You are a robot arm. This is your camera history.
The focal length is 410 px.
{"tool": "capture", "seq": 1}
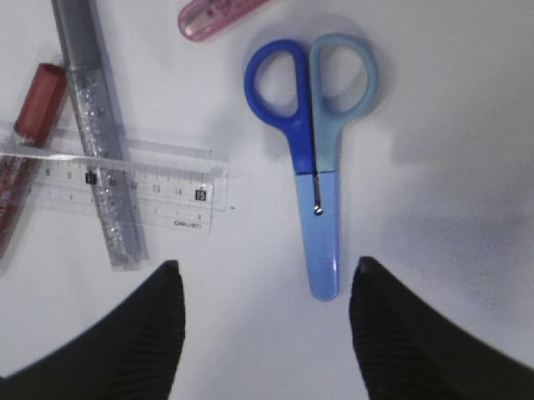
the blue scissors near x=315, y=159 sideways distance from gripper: Right 2.3 centimetres
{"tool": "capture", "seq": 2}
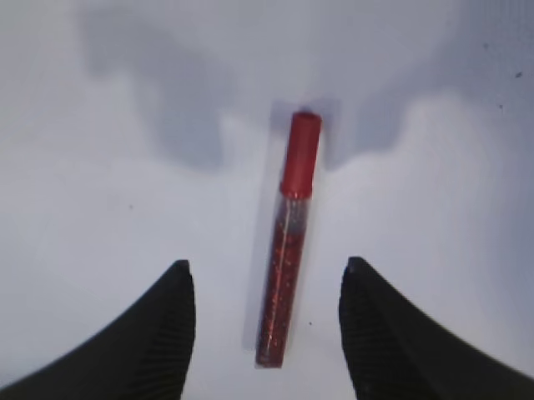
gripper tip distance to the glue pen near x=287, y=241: 5.4 centimetres
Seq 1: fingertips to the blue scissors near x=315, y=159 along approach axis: 6.6 centimetres
